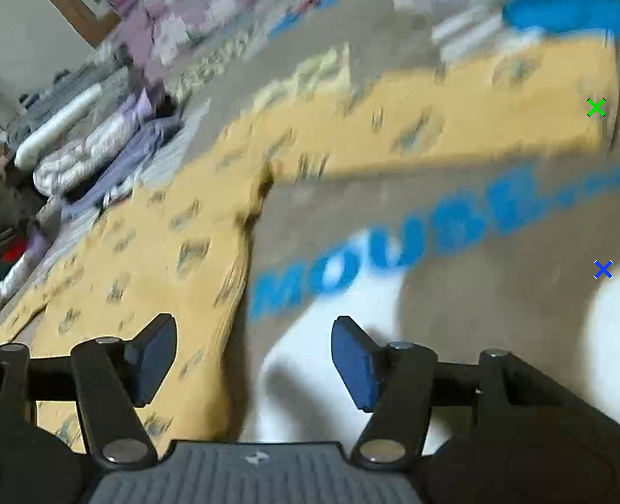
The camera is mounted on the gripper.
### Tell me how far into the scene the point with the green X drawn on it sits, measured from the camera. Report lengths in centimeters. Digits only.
15.9

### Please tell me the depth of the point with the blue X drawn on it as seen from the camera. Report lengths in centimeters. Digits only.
12.2

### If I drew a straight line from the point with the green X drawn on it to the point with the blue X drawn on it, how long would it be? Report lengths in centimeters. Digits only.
8.5

